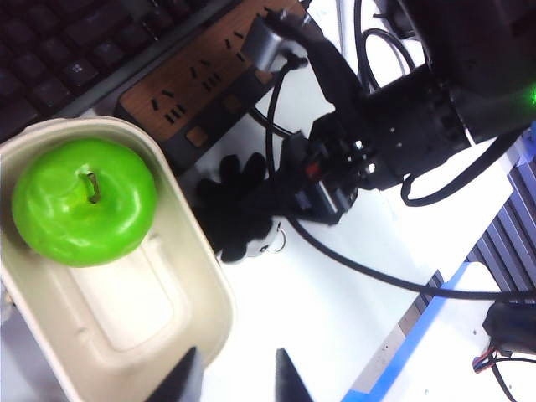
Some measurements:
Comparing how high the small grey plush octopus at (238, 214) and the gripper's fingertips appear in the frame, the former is higher.
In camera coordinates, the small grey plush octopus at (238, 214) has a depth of 288 mm.
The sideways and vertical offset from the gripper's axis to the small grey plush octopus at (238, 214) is 21 mm to the left and 69 mm down.
